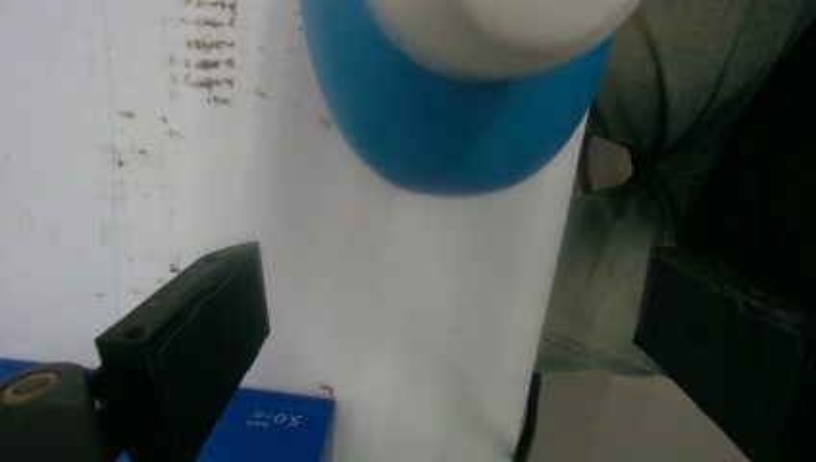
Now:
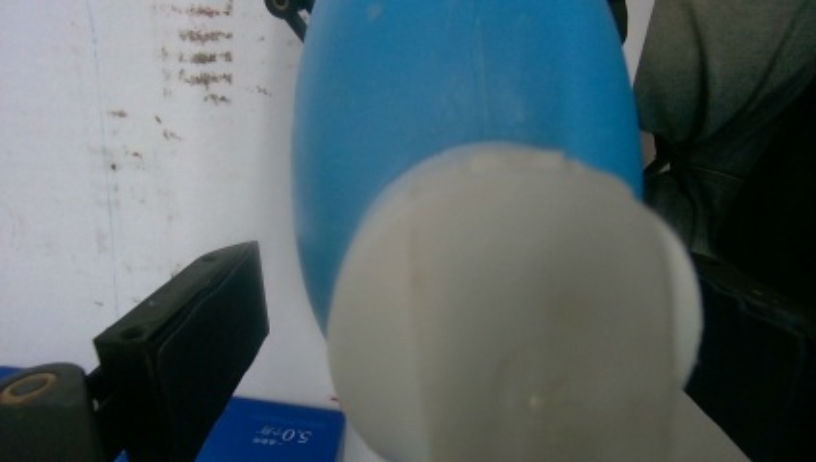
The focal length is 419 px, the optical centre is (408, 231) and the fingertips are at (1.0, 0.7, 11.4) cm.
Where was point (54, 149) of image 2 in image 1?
[65, 146]
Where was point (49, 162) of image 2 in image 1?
[59, 159]
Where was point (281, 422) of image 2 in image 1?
[274, 407]
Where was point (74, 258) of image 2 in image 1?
[77, 251]
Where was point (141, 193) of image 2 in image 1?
[145, 188]
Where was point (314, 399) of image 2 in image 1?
[306, 388]
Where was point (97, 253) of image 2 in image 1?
[100, 245]
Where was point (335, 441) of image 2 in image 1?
[325, 425]
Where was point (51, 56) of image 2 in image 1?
[67, 62]
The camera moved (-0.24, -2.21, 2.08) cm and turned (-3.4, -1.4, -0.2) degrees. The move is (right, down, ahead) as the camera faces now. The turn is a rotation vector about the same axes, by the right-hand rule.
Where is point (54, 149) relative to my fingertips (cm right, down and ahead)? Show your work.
Same point in image 1: (65, 146)
Lens distortion: small
Corrected for the turn = (65, 146) rotated by (3.4, 1.4, 0.2) degrees = (78, 121)
Parallax in y = 121 - 149 = -28 px
Pixels from centre = 121 - 231 = -110 px
Depth = (focal length * move down - pixels from centre * move ahead) / parallax = (419 * (-2.21) - (-110) * 2.08) / (-28) = (-925.99 - (-228.8)) / (-28) = -697.19 / (-28) = 24.9 cm
Right of the camera: about -21.3 cm
Down from the camera: about -5.0 cm
Offset = (right, down, depth) - fingertips = (-21.3, -5.0, 24.9) - (1.0, 0.7, 11.4) = (-22.3, -5.7, 13.5) cm
Between the fingers? no
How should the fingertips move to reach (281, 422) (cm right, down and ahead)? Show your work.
Same point in image 1: (274, 407)
Lens distortion: small
Corrected for the turn = (274, 407) rotated by (3.4, 1.4, 0.2) degrees = (288, 377)
Parallax in y = 377 - 422 = -45 px
Pixels from centre = 377 - 231 = 146 px
Depth = (focal length * move down - pixels from centre * move ahead) / parallax = (419 * (-2.21) - 146 * 2.08) / (-45) = (-925.99 - 303.68) / (-45) = -1229.67 / (-45) = 27.3 cm
Right of the camera = (x - centre x) * depth / focal length = (281 - 408) * 27.3 / 419 = -8.3 cm
Down from the camera = (y - centre y) * depth / focal length = (422 - 231) * 27.3 / 419 = 12.4 cm
Offset = (right, down, depth) - fingertips = (-8.3, 12.4, 27.3) - (1.0, 0.7, 11.4) = (-9.3, 11.7, 15.9) cm
Between the fingers? no
